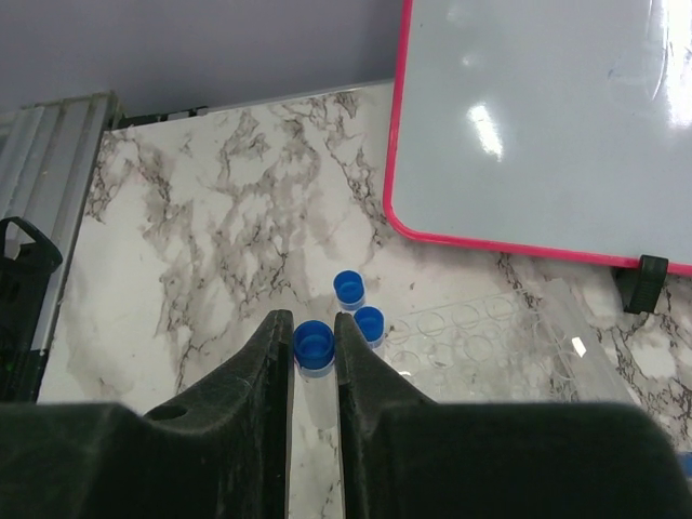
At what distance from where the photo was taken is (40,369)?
11.33 inches

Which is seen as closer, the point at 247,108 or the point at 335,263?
the point at 335,263

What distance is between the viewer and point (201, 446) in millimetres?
44

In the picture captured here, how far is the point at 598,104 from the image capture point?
0.262 meters

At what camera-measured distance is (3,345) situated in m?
0.283

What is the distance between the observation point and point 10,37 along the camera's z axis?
405 millimetres

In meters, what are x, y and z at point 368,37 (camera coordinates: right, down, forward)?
(0.021, -0.211, 0.446)

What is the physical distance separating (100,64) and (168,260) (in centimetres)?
23.9

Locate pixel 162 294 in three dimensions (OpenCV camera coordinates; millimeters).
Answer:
(-124, 24, 313)

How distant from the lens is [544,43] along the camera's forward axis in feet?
0.864

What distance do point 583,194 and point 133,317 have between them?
11.33 inches

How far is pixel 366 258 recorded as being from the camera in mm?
318

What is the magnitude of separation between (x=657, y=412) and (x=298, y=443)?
0.618ft

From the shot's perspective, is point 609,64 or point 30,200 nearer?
point 609,64

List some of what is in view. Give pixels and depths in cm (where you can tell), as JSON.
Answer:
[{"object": "clear tray", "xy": [487, 330]}, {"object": "whiteboard", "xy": [573, 119], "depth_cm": 26.6}, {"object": "blue-capped vial", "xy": [314, 344], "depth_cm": 14.4}]

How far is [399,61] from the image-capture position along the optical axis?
0.935 ft

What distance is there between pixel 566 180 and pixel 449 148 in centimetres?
6.9

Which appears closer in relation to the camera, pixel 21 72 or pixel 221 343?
pixel 221 343
